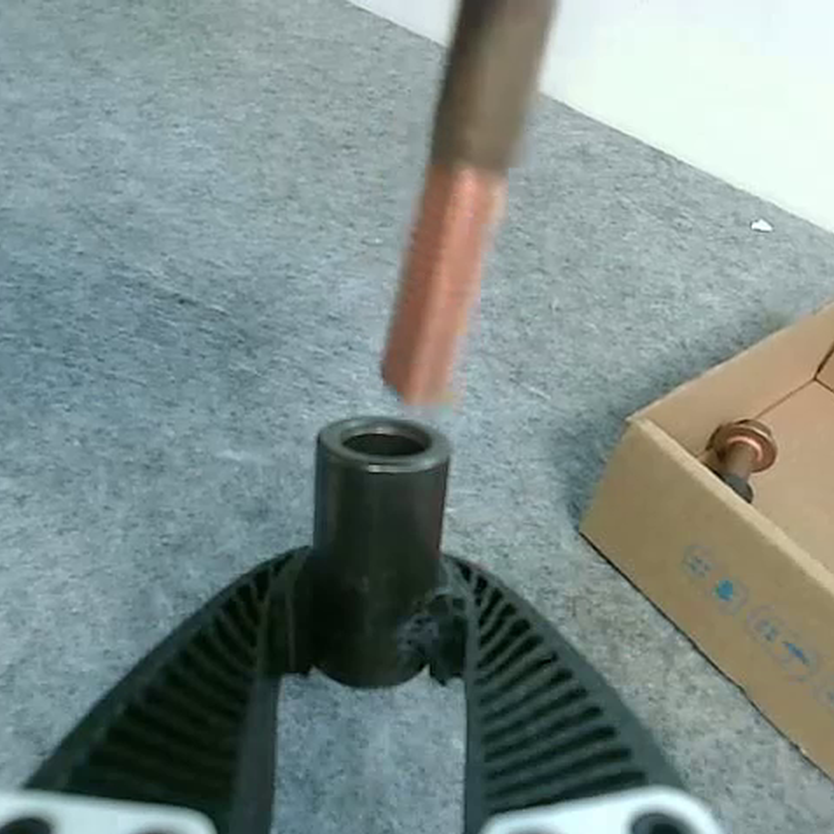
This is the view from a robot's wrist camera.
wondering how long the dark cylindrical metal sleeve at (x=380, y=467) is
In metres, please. Approx. 0.039m.
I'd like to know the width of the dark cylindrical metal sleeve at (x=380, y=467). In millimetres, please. Approx. 18mm.
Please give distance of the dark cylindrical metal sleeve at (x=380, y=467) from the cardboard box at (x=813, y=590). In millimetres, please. Approx. 136mm.
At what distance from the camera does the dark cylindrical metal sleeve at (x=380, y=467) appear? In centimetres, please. Approx. 10.2cm.
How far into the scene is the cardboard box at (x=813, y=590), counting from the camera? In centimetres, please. Approx. 18.9cm.
